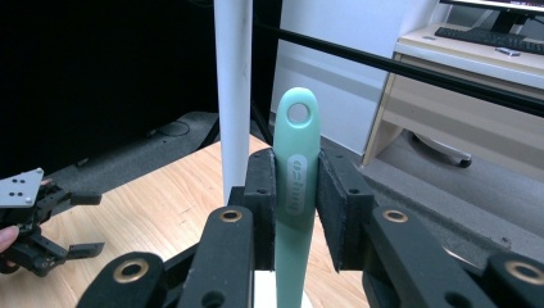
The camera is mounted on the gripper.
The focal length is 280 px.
The camera sees the pole at pixel (x=232, y=96) at a depth of 157 mm.
A string stretched from point (x=13, y=229) to the pole at pixel (x=232, y=96) would measure 353 mm.
Point (x=282, y=117) is at a depth of 96 mm.
Relative to the camera, point (x=13, y=229) sits at a depth of 328 mm.
Measured point to point, point (x=116, y=34) and point (x=87, y=136) are 514 mm apart.
For point (x=87, y=136) versus point (x=336, y=247), closer to the camera is point (x=336, y=247).
The scene depth at point (x=98, y=28) is 1177 mm.
